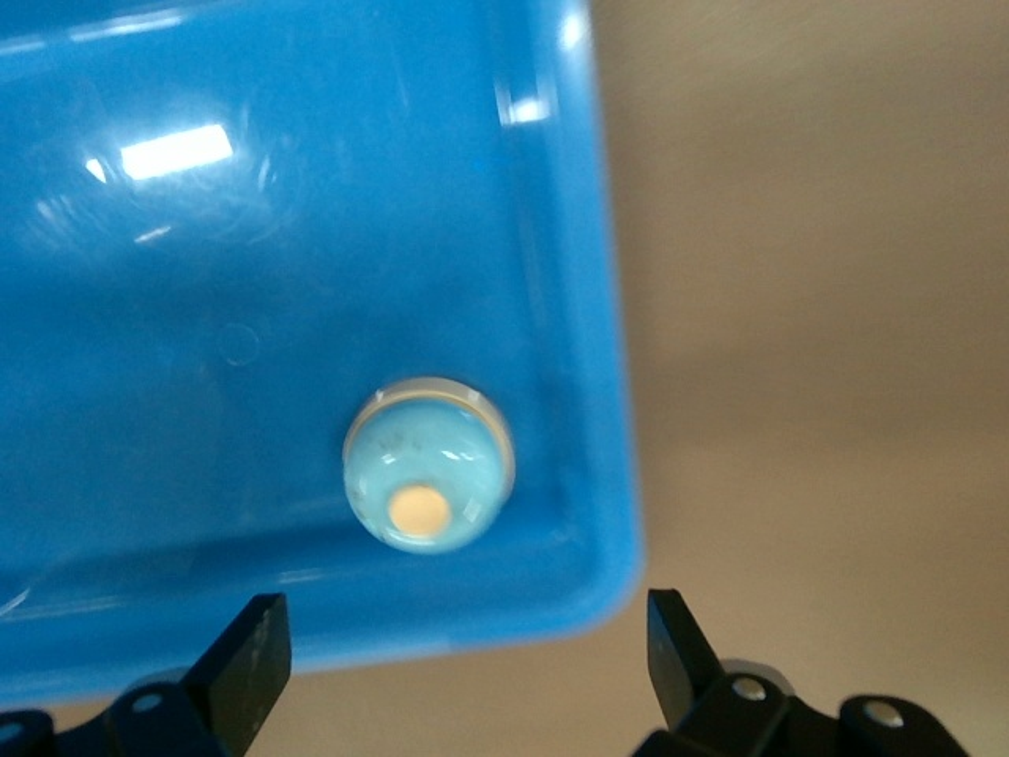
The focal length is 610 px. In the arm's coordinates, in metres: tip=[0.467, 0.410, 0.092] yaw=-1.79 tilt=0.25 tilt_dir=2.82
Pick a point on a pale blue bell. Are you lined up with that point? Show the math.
Pale blue bell: at (428, 467)
Where the gripper would land: (479, 491)
Gap right in the image ~ -0.017 m
Gap up in the image ~ 0.012 m
Image right, in the arm's axes = (cos(yaw), sin(yaw)) = (cos(-1.79), sin(-1.79)) = (-0.217, -0.976)
Image up, in the arm's axes = (-sin(yaw), cos(yaw)) = (0.976, -0.217)
Move = gap right * image right + gap up * image up = -0.017 * (-0.217, -0.976) + 0.012 * (0.976, -0.217) = (0.015, 0.014) m
New position = tip + move = (0.467, 0.410) + (0.015, 0.014) = (0.482, 0.424) m
Length of the move = sqrt(0.015**2 + 0.014**2) = 0.021 m
Lined up (within 0.02 m)? 0.021 >= 0.02, so no
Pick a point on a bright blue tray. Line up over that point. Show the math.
Bright blue tray: at (191, 284)
Where the gripper would land: (479, 491)
Gap right in the image ~ -0.107 m
Gap up in the image ~ 0.069 m
Image right, in the arm's axes = (cos(yaw), sin(yaw)) = (cos(-1.79), sin(-1.79)) = (-0.217, -0.976)
Image up, in the arm's axes = (-sin(yaw), cos(yaw)) = (0.976, -0.217)
Move = gap right * image right + gap up * image up = -0.107 * (-0.217, -0.976) + 0.069 * (0.976, -0.217) = (0.091, 0.089) m
New position = tip + move = (0.467, 0.410) + (0.091, 0.089) = (0.558, 0.499) m
Length of the move = sqrt(0.091**2 + 0.089**2) = 0.127 m
Lined up before the move (within 0.02 m)? 0.127 >= 0.02, so no
